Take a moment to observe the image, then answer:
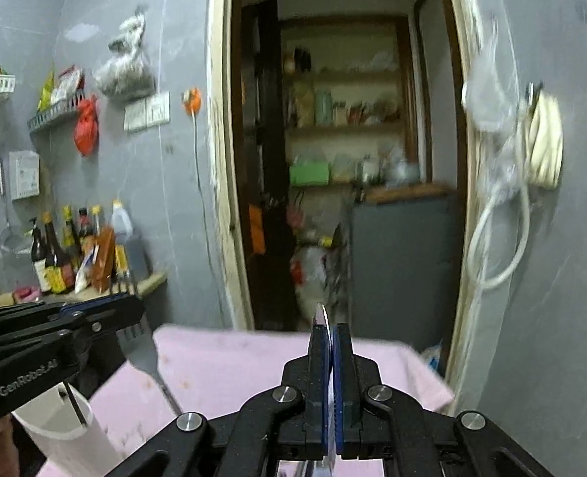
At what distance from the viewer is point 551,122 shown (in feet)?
1.403

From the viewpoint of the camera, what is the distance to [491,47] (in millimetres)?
536

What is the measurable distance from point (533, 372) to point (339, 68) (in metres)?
2.022

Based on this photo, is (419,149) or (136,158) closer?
(136,158)

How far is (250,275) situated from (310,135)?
53.44 inches

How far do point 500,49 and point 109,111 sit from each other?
1.159 m

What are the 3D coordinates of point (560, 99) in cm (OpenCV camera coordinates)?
(55.7, -31.7, 41.1)

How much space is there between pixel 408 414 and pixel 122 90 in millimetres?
948

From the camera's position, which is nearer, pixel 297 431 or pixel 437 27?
pixel 297 431

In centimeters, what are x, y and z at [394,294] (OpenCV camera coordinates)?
(40.4, 22.3, 116.7)

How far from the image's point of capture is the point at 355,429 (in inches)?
2.58

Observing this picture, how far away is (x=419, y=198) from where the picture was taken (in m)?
1.080

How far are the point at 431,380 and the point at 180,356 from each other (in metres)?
0.439

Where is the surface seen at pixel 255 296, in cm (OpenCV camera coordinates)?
(-12.8, 19.0, 98.8)

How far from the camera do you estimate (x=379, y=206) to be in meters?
1.094

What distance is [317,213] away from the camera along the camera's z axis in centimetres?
206.5

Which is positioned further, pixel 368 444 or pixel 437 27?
pixel 437 27

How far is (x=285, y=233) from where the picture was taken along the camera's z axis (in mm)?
1659

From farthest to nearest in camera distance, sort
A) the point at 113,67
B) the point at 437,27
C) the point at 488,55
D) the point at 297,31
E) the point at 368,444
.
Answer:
the point at 297,31
the point at 437,27
the point at 113,67
the point at 488,55
the point at 368,444

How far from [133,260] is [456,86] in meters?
1.071

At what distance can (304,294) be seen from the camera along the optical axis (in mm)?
1749

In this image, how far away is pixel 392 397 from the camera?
0.072 metres

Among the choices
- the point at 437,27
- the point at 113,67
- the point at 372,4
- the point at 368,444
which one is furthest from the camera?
the point at 372,4
